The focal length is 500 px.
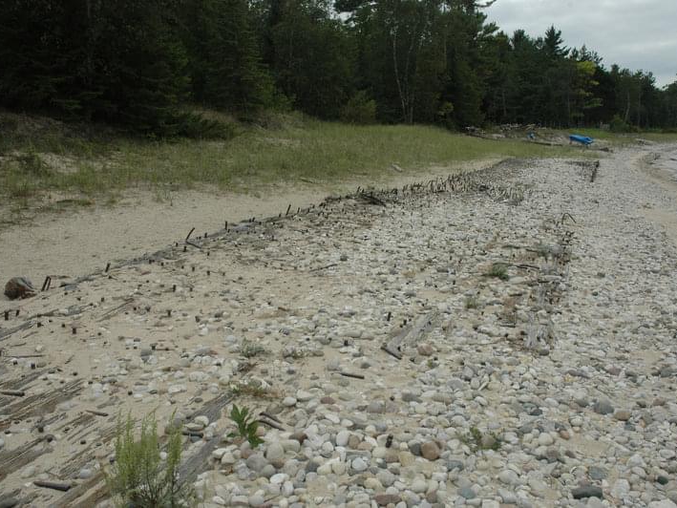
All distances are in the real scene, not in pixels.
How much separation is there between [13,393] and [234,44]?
2755 centimetres

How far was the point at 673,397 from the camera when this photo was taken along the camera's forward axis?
17.1 ft

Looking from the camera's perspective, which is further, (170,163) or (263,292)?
(170,163)

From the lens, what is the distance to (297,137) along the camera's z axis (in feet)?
95.1

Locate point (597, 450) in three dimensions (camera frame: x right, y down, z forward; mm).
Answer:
(2217, 1681, 4286)

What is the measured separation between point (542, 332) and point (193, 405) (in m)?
4.44

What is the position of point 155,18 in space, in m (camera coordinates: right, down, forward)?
(-7.75, -9.94, 21.19)

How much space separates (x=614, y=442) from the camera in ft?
14.4

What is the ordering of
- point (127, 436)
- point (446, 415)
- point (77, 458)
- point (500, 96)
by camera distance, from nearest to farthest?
point (127, 436) → point (77, 458) → point (446, 415) → point (500, 96)

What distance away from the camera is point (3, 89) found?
1846 cm

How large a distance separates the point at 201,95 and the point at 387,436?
30.5m

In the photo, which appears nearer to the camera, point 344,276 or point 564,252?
point 344,276

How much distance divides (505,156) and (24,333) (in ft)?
111

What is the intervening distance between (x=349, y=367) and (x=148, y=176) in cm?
1208

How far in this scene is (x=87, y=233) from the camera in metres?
10.5

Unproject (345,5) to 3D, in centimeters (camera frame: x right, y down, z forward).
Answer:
(78, -2893, 5828)

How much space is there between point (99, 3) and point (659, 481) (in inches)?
901

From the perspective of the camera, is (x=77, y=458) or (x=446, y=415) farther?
(x=446, y=415)

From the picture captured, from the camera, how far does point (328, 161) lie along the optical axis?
21.4m

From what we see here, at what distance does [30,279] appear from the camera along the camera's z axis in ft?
25.7

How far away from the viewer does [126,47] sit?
2068cm

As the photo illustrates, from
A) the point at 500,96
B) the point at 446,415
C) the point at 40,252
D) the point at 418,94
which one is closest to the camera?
the point at 446,415

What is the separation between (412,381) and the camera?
5.31m
